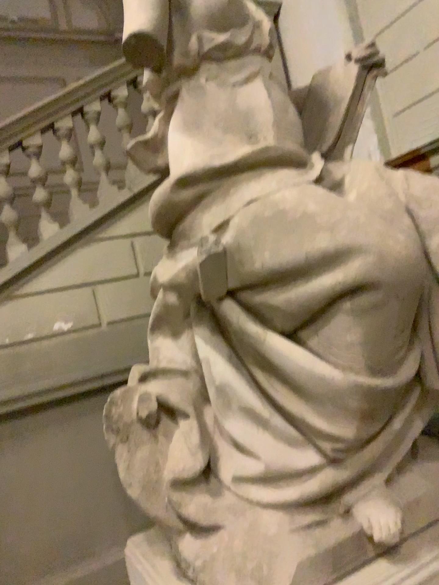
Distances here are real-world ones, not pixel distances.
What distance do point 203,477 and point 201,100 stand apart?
4.98ft

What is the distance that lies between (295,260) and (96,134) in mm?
2614

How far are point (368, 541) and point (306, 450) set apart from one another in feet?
1.23

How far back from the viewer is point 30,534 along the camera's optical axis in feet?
8.88

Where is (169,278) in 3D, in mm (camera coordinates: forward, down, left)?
(1872, -28, 189)

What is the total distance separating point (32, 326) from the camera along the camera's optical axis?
316cm

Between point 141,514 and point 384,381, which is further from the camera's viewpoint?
point 141,514

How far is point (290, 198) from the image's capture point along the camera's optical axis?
1.69 m

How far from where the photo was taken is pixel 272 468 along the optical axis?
185 centimetres

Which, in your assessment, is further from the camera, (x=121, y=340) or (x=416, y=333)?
(x=121, y=340)

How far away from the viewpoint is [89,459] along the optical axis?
2906 mm

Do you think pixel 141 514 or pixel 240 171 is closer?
pixel 240 171

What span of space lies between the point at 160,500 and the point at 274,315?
89 cm

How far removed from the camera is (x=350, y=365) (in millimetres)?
1646

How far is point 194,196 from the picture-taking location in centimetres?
185

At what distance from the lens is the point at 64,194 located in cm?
340

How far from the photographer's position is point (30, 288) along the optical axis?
10.5 ft

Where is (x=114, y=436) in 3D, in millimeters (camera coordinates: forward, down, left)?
(1970, 608, 420)

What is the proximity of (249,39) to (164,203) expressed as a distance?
0.78 m

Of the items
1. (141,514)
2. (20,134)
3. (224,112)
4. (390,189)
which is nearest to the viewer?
(390,189)

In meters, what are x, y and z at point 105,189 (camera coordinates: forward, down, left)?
(3.48, -0.69, 0.81)

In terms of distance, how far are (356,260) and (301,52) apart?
10.7 feet

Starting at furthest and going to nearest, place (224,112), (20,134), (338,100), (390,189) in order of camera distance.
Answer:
(20,134)
(338,100)
(224,112)
(390,189)
